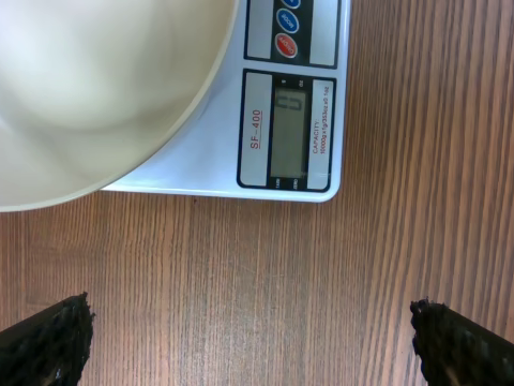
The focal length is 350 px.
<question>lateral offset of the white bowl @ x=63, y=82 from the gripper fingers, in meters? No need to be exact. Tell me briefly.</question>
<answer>It's 0.10 meters left.</answer>
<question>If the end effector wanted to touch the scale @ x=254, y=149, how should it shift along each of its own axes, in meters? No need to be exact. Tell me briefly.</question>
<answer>0.00 meters left, 0.01 meters up and 0.12 meters forward.</answer>
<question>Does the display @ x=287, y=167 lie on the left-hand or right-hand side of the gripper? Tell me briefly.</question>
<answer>Right, no doubt.</answer>
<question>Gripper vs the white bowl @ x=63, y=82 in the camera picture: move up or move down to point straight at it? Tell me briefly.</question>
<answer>It's up.</answer>
